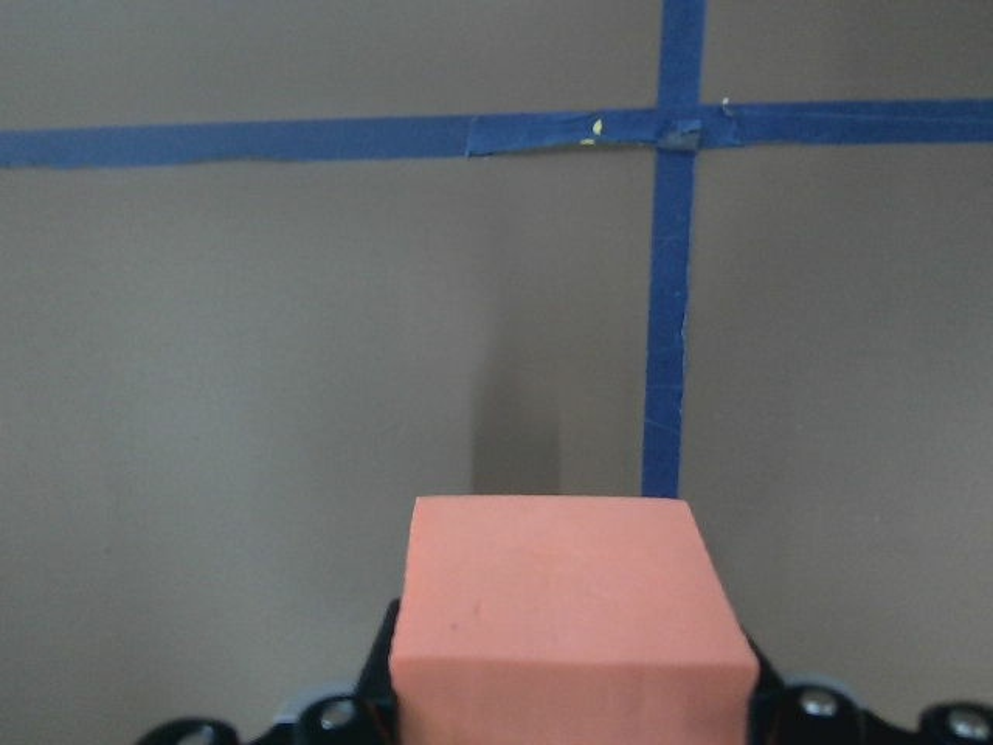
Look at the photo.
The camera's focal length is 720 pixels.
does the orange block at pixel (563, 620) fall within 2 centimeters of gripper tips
nope
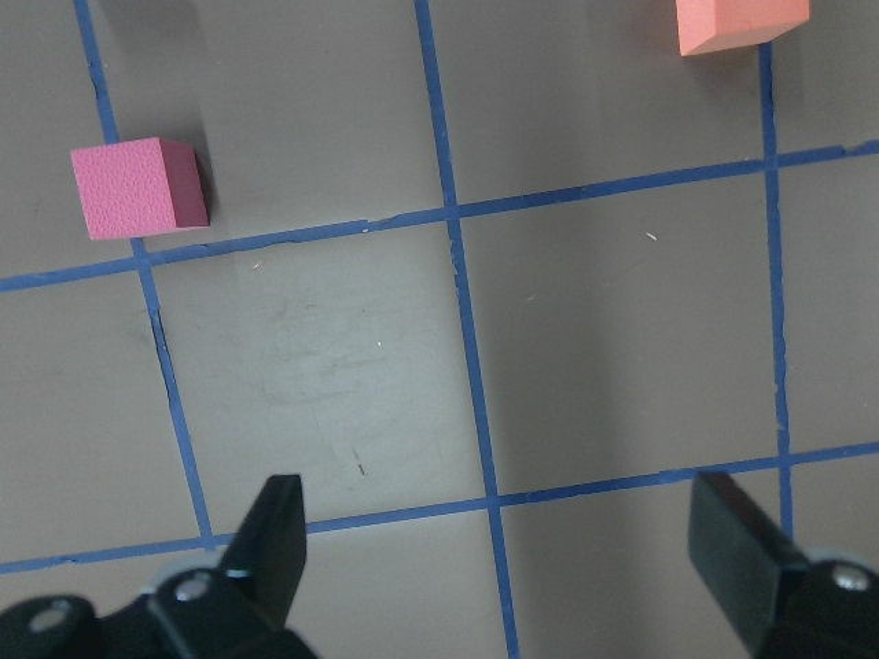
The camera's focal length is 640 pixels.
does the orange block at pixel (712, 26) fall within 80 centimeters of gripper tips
yep
